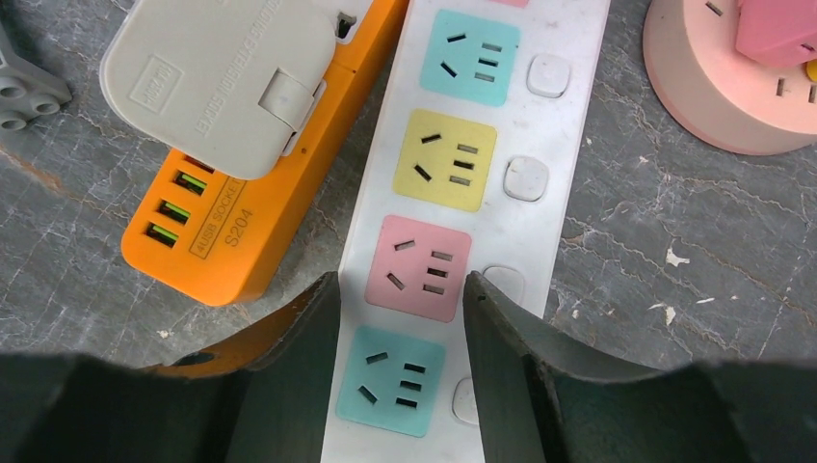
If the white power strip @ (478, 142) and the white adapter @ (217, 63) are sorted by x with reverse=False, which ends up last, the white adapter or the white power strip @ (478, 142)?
the white power strip

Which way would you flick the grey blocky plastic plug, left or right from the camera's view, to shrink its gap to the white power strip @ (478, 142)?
right

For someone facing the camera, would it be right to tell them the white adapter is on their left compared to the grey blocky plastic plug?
yes

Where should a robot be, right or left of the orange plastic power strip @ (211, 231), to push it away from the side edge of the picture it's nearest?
left

